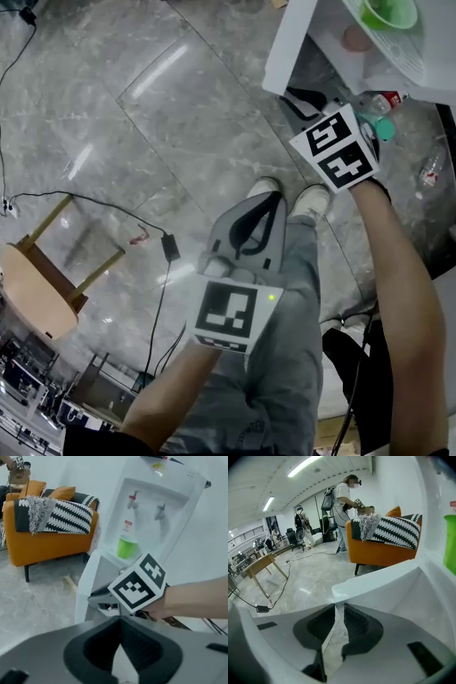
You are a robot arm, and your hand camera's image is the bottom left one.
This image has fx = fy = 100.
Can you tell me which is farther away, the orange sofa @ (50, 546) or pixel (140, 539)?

the orange sofa @ (50, 546)

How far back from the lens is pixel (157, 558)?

13.1 in

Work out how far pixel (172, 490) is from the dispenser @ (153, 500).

3.1 in

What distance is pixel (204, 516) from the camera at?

14.8 in

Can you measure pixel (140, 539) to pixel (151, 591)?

11.1 in

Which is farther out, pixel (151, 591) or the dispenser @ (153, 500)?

the dispenser @ (153, 500)

